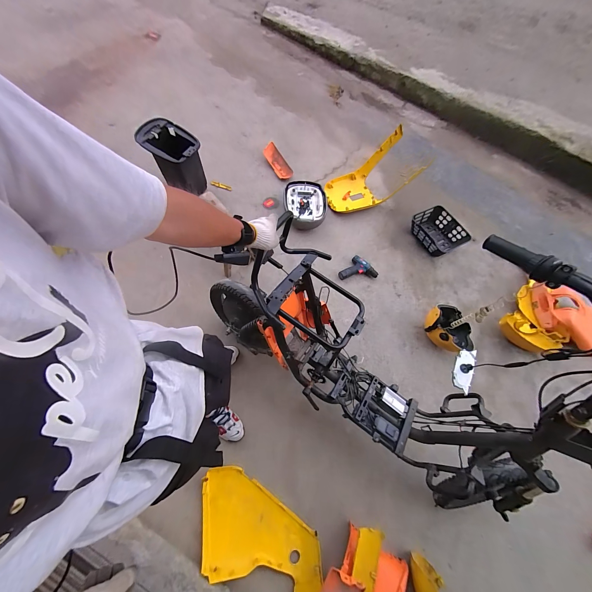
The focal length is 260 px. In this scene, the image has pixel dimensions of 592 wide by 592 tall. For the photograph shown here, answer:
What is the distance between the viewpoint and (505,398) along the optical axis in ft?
4.15

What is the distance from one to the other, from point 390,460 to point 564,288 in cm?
130.2

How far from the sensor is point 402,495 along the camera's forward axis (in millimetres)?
1072

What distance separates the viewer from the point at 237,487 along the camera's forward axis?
1047 millimetres

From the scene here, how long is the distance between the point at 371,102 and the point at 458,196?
3.793 feet

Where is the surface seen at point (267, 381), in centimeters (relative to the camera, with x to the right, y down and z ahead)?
(-14.1, 41.6, 125.2)

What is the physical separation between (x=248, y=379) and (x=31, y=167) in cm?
116.7

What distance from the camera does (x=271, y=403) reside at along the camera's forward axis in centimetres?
122.7

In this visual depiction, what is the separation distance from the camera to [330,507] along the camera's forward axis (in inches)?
41.51

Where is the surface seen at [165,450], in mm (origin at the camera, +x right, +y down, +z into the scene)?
(-185, 219, 364)

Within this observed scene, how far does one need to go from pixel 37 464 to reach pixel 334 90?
2.88 meters

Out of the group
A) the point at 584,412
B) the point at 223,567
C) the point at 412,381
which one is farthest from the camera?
the point at 412,381

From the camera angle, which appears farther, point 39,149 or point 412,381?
point 412,381

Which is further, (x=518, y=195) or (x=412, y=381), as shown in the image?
(x=518, y=195)

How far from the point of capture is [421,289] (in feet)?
4.95

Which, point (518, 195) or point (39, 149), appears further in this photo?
point (518, 195)

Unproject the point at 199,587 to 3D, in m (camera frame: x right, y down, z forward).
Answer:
(-0.324, 0.984, 0.866)

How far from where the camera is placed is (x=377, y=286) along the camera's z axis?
1509 mm

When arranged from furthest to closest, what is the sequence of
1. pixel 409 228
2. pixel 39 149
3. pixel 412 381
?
pixel 409 228
pixel 412 381
pixel 39 149

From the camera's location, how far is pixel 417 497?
1075 millimetres

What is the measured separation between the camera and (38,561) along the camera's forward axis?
0.736 ft

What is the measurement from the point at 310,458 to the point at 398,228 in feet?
4.77

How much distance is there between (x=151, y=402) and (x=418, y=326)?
4.463 feet
